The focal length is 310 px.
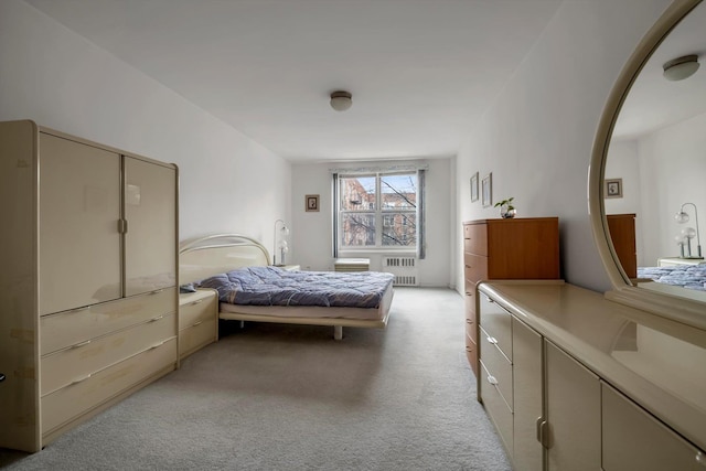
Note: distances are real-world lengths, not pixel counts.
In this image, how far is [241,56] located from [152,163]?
3.74ft

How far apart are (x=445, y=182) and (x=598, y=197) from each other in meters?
4.80

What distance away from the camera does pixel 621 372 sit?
2.11 feet

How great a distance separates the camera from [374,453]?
1.49m

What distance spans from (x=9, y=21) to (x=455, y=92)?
3458 mm

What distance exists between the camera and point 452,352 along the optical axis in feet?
9.05

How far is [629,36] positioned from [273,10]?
1.98 meters

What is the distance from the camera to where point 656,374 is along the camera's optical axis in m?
0.60

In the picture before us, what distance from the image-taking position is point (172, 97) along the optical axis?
125 inches

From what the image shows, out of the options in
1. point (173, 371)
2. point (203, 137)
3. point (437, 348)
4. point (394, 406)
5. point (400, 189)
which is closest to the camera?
point (394, 406)

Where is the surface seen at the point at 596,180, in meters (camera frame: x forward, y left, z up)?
(1.40, -1.12, 0.25)

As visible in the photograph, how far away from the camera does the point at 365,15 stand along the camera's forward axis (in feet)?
6.81

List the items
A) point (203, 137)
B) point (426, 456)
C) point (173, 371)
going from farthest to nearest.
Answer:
point (203, 137)
point (173, 371)
point (426, 456)

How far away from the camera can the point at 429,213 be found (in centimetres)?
614

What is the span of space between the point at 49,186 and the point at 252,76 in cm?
190

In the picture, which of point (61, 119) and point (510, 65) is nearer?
point (61, 119)

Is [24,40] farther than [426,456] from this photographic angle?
Yes

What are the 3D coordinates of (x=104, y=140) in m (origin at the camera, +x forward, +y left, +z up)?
(2.46, 2.00, 0.76)

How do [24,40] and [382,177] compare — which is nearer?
[24,40]

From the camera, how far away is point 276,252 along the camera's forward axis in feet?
19.3

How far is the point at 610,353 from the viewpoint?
28.5 inches

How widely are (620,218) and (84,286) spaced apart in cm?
276

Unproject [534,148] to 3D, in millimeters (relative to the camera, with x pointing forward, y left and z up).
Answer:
(2342, -1391, 668)
